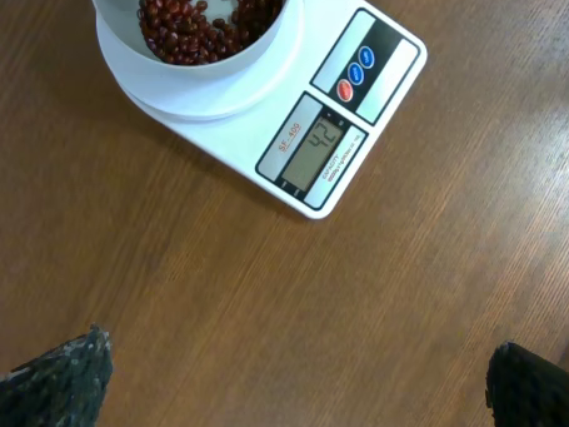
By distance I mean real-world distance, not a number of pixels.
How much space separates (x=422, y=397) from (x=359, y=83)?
0.234 metres

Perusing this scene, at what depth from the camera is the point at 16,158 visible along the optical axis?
0.327m

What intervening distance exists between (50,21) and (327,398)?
364mm

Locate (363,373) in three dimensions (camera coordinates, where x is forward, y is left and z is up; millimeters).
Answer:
(296, -59, -118)

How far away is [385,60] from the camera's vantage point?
291 millimetres

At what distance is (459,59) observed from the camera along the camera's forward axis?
30.5cm

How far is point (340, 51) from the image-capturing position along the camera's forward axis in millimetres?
290

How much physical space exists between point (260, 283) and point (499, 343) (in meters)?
0.182

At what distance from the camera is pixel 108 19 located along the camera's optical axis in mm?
243

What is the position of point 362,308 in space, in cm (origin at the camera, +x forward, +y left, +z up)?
(29.9, -5.8, -7.1)

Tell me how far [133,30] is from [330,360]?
0.266 metres

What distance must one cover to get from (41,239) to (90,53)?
15.1 centimetres

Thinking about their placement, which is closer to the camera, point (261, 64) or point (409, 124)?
point (261, 64)

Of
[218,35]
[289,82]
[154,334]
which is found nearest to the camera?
[218,35]

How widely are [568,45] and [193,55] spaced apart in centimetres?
28.0

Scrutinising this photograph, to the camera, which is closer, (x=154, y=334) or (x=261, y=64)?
(x=261, y=64)

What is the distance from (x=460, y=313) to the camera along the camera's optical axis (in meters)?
0.293

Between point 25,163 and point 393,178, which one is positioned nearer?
point 393,178

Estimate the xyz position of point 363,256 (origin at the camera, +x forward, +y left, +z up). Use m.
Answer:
(0.301, -0.059, -0.032)

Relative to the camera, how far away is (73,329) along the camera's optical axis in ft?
1.032

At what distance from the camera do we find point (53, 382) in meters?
0.075

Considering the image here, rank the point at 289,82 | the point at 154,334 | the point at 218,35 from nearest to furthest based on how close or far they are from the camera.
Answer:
the point at 218,35 → the point at 289,82 → the point at 154,334

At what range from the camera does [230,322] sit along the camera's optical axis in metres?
0.306
